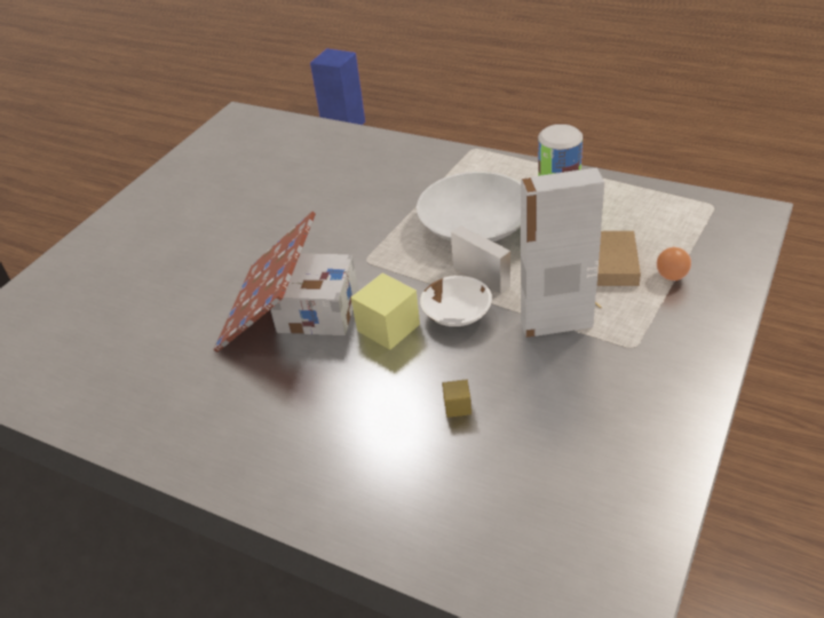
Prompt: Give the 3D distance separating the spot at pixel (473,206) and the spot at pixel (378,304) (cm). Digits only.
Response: 27

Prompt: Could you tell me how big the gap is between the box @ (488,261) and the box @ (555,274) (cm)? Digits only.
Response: 5

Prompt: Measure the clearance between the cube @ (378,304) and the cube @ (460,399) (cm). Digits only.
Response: 10

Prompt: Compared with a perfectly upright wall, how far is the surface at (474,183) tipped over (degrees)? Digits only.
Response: 40

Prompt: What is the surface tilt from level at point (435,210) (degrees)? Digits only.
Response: 40

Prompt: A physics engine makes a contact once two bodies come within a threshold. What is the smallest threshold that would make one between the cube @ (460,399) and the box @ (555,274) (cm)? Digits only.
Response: 11

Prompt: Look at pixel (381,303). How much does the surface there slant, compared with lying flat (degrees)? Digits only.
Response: 0

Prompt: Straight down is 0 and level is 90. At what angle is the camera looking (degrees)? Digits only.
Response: 48

